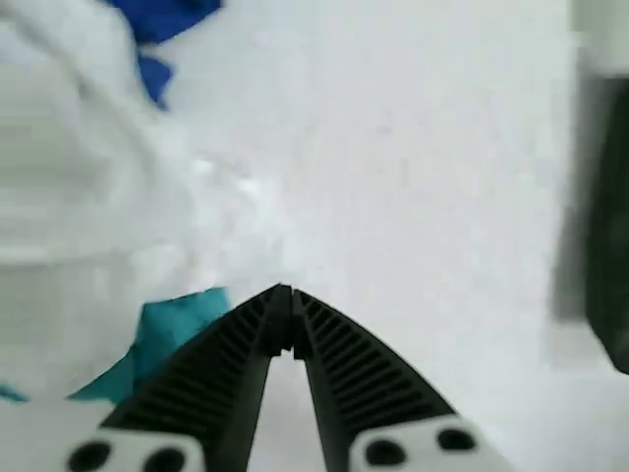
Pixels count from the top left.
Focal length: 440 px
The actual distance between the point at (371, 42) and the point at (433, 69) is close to three centimetres.
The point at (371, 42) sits twenty centimetres from the camera.
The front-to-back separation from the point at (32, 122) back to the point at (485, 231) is four centimetres.
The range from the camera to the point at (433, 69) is twenty-one centimetres.
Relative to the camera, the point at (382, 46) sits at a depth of twenty centimetres.
